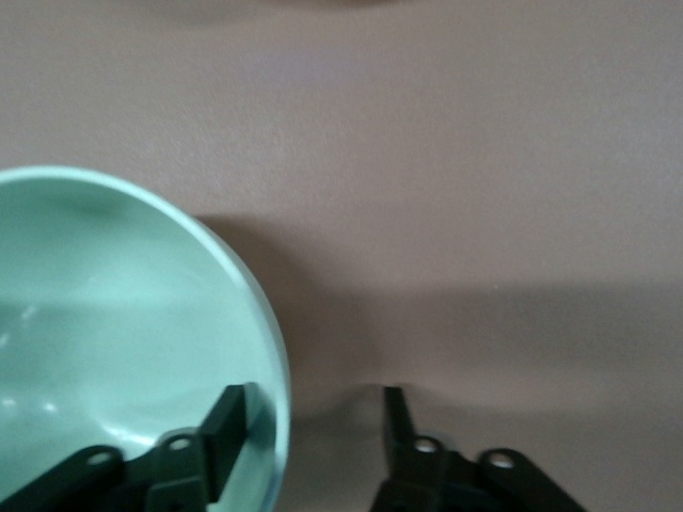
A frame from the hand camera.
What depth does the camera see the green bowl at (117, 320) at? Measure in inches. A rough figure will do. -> Around 6in.
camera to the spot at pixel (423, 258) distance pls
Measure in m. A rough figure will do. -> Around 0.16m.
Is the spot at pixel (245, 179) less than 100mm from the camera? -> No.
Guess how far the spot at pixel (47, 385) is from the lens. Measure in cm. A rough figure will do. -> Around 16cm.
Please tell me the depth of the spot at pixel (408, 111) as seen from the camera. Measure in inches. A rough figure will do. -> Around 6in.
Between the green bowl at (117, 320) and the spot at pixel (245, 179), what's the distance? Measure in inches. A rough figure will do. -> Around 3in.
